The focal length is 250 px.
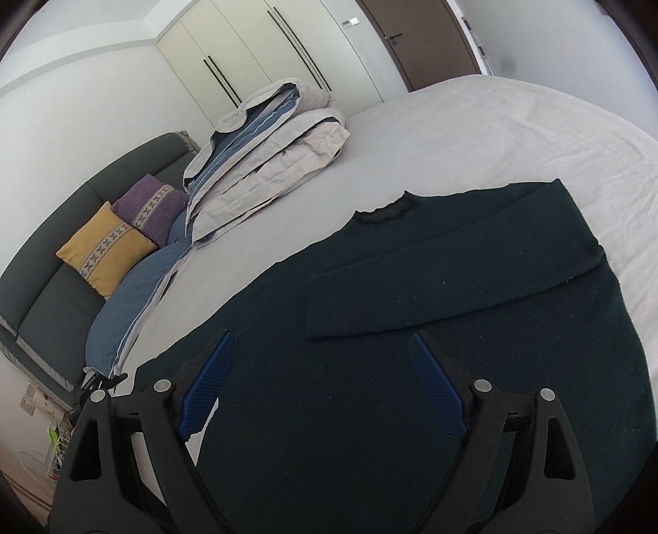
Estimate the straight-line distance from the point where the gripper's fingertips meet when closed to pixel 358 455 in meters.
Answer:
0.131

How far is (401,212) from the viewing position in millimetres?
381

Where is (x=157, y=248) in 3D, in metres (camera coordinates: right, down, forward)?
(-0.863, -0.082, 1.139)

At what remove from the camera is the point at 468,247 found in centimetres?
26.1

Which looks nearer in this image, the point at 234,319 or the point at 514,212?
the point at 514,212

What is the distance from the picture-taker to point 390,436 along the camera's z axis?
16.8 cm

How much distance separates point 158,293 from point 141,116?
68.32 inches

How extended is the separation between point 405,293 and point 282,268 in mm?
232

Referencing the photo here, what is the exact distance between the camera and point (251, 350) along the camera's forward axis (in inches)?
12.95

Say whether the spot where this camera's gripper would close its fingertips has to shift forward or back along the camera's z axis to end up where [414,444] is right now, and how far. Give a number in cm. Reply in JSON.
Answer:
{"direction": "forward", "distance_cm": 2.4}

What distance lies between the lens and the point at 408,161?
0.509 meters

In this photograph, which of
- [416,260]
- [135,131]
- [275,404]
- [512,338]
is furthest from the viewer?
[135,131]

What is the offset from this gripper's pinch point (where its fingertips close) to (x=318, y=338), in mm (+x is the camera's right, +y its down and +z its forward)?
(-5, 49, 159)

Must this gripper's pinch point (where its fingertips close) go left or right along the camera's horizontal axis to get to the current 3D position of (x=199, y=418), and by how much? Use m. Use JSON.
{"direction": "left", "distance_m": 0.042}

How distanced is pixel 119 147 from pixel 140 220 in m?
0.845

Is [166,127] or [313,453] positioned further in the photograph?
[166,127]

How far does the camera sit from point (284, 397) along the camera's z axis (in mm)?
248

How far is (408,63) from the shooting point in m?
1.876

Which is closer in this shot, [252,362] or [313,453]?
[313,453]

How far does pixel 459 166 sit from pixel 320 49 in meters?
2.011

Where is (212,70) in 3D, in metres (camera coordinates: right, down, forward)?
(-1.050, -1.863, 1.752)

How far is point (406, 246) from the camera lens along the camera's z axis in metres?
0.321

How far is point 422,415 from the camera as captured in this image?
0.168m

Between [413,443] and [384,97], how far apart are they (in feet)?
9.027

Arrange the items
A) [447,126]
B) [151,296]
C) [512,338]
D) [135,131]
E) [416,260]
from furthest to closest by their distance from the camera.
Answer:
1. [135,131]
2. [151,296]
3. [447,126]
4. [416,260]
5. [512,338]

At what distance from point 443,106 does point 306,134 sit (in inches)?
19.52

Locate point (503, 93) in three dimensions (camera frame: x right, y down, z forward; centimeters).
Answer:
(59.9, -56.4, 53.3)
